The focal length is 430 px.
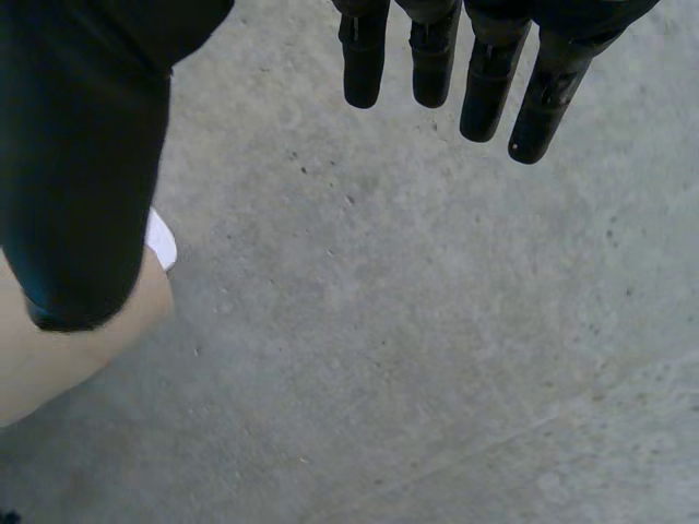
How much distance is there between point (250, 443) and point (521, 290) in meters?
0.509

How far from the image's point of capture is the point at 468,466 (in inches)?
28.59

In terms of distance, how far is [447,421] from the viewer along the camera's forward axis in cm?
69.8

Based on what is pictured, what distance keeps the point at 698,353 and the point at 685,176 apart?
275 mm

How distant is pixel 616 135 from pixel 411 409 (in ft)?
1.610

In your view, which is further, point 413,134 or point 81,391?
point 81,391

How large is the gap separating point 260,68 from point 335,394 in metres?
0.491

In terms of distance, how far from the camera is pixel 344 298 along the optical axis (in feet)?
2.084

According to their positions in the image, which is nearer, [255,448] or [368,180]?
[368,180]

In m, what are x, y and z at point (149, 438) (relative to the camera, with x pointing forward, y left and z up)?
(0.740, 0.341, -0.312)

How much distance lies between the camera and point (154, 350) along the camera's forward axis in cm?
68.1

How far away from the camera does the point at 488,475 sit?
73.0 cm

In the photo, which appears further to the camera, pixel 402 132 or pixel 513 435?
pixel 513 435

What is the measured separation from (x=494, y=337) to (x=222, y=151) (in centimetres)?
47.3

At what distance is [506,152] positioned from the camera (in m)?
0.556

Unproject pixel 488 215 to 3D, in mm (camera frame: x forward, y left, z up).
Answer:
(585, -194, 58)

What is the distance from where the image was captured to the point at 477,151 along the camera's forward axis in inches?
21.94

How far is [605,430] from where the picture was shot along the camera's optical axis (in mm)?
689

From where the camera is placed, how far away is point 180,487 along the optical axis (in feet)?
2.541

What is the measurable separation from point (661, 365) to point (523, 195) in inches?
13.82

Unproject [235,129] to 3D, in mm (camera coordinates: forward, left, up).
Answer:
(564, 145, 170)
